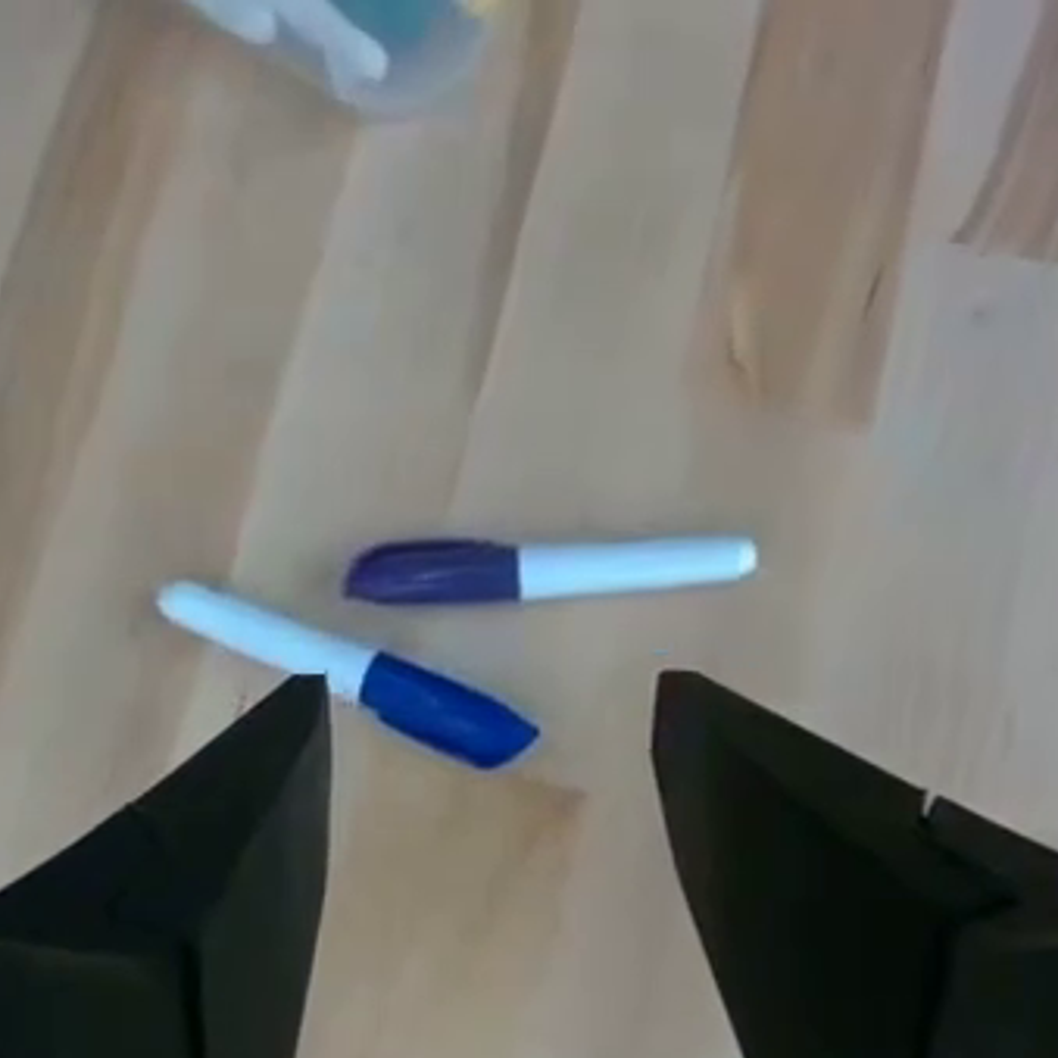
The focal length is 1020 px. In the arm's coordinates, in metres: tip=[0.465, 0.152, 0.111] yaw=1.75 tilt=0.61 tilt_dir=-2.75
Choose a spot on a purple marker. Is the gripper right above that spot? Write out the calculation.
Purple marker: at (435, 572)
Going straight down, the gripper lands at: (547, 764)
Offset right in the image ~ -0.022 m
Offset up in the image ~ 0.041 m
Image right, in the arm's axes = (cos(yaw), sin(yaw)) = (cos(1.75), sin(1.75)) = (-0.178, 0.984)
Image up, in the arm's axes = (-sin(yaw), cos(yaw)) = (-0.984, -0.178)
Move = offset right * image right + offset up * image up = -0.022 * (-0.178, 0.984) + 0.041 * (-0.984, -0.178) = (-0.036, -0.029) m
Goal = tip + move = (0.465, 0.152) + (-0.036, -0.029) = (0.429, 0.123) m
Length of the move = sqrt((-0.036)**2 + (-0.029)**2) = 0.046 m
Lined up (within 0.02 m)? 0.046 >= 0.02, so no
